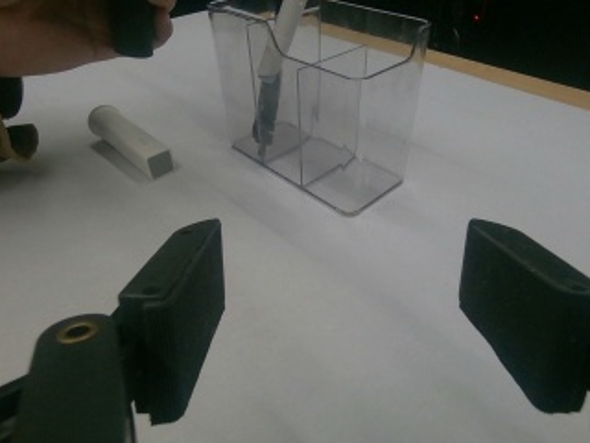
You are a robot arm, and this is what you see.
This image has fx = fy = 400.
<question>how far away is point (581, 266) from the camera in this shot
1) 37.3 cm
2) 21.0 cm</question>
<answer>2</answer>
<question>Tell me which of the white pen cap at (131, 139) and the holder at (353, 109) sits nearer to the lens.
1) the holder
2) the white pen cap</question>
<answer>1</answer>
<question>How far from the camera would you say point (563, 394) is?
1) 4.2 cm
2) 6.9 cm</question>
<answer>2</answer>
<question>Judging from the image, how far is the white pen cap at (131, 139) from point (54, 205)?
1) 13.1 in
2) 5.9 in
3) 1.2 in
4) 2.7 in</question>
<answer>4</answer>
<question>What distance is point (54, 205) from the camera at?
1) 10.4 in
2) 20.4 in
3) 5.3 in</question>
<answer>1</answer>
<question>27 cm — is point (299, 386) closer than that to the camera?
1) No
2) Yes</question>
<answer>2</answer>
